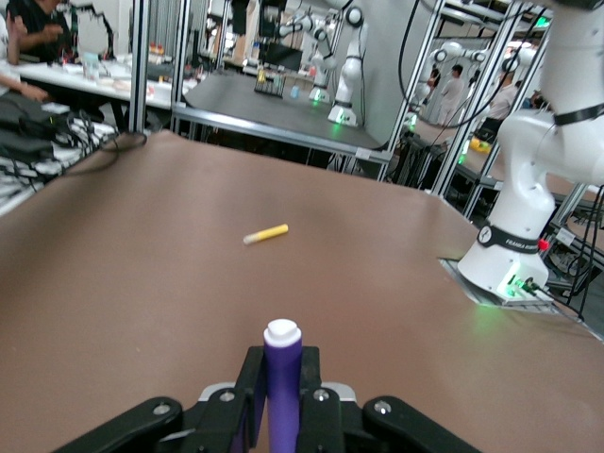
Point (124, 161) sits 101.3 cm from the camera.
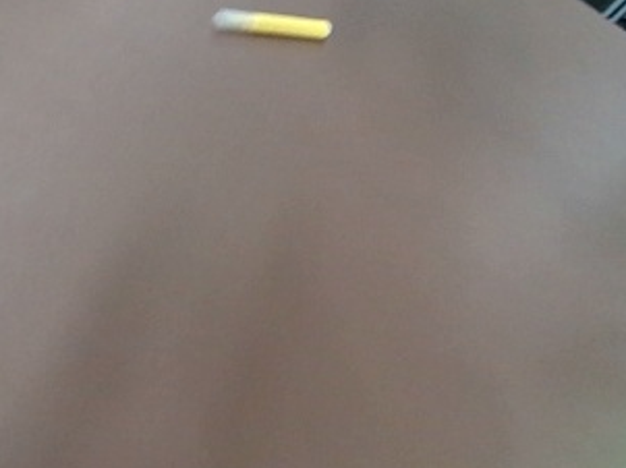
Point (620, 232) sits 86.9 cm from the camera.
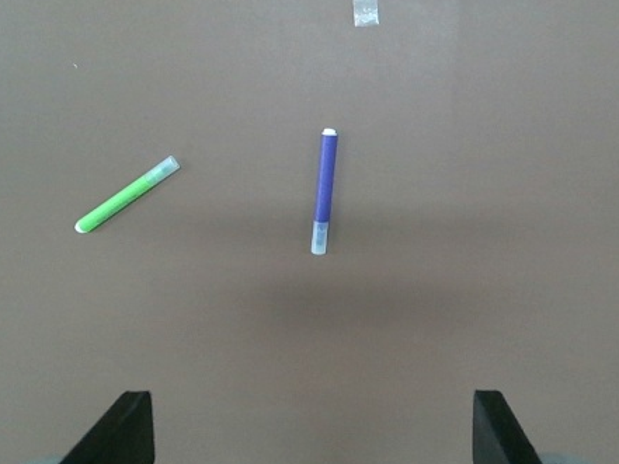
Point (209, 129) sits 56.9 cm from the camera.
